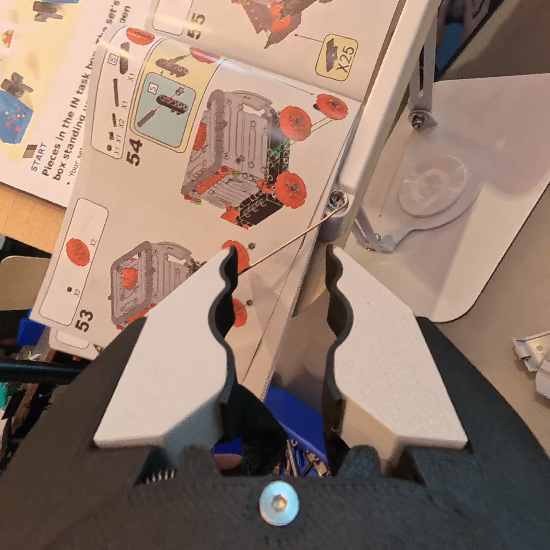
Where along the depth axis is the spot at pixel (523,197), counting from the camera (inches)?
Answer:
9.8 in
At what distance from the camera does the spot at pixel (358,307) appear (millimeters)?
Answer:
95 mm
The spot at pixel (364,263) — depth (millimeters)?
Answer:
338 mm
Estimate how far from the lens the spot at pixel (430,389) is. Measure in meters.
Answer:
0.070 m
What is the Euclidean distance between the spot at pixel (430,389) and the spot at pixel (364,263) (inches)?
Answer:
11.0 in
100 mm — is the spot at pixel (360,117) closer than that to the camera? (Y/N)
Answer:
N
